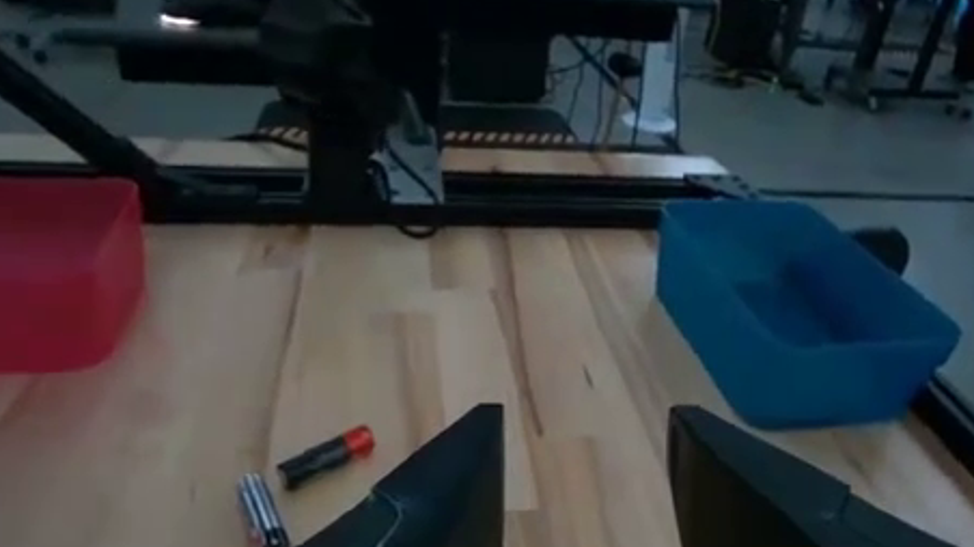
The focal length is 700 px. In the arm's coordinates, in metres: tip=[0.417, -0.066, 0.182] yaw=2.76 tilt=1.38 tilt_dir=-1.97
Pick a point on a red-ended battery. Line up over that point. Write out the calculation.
Red-ended battery: pixel (326, 455)
Where the gripper would land: below the picture
Offset right in the picture ~ -0.091 m
Offset up in the picture ~ 0.174 m
Picture right, in the arm's axes = (cos(yaw), sin(yaw)) = (cos(2.76), sin(2.76)) = (-0.928, 0.372)
Picture up, in the arm's axes = (-sin(yaw), cos(yaw)) = (-0.372, -0.928)
Move = offset right * picture right + offset up * picture up = -0.091 * (-0.928, 0.372) + 0.174 * (-0.372, -0.928) = (0.020, -0.195) m
Target = tip + move = (0.417, -0.066) + (0.020, -0.195) = (0.437, -0.261) m
Length of the move = sqrt(0.020**2 + (-0.195)**2) = 0.196 m
Lined up to begin with (within 0.02 m)? 0.196 >= 0.02, so no
